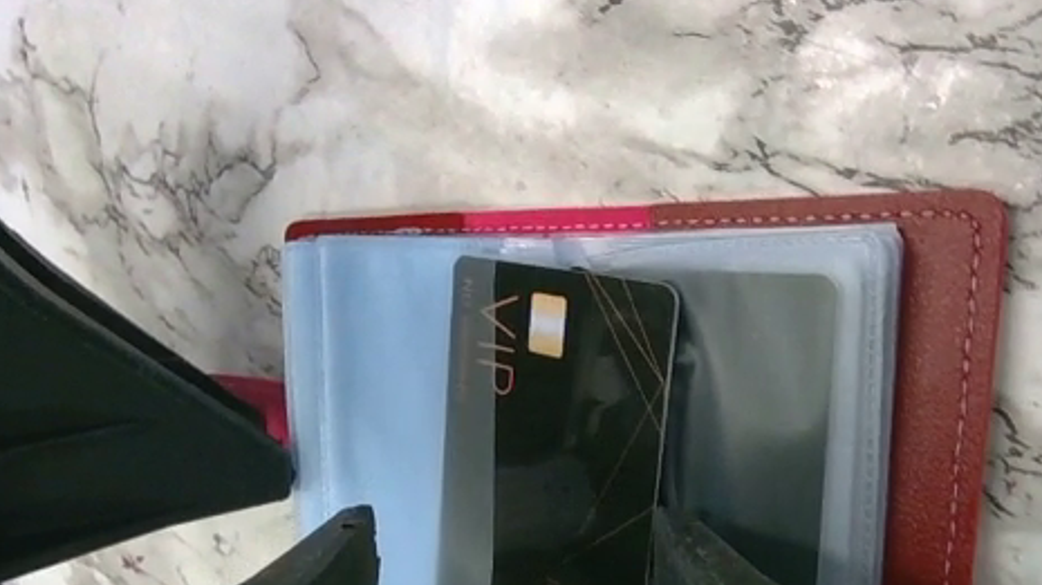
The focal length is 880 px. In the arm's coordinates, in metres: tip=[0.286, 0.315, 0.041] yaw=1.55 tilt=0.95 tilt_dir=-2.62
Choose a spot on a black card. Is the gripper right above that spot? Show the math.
Black card: at (559, 373)
Spot straight below the gripper: (568, 513)
Gap right in the picture ≈ -0.002 m
Gap up in the picture ≈ 0.026 m
Picture right, in the arm's axes = (cos(yaw), sin(yaw)) = (cos(1.55), sin(1.55)) = (0.021, 1.000)
Picture up, in the arm's axes = (-sin(yaw), cos(yaw)) = (-1.000, 0.021)
Move = gap right · picture right + gap up · picture up = -0.002 · (0.021, 1.000) + 0.026 · (-1.000, 0.021) = (-0.026, -0.001) m
Target = tip + move = (0.286, 0.315) + (-0.026, -0.001) = (0.260, 0.314) m
Distance to move = √((-0.026)² + (-0.001)²) = 0.026 m
Lined up (within 0.02 m)? 0.026 ≥ 0.02, so no
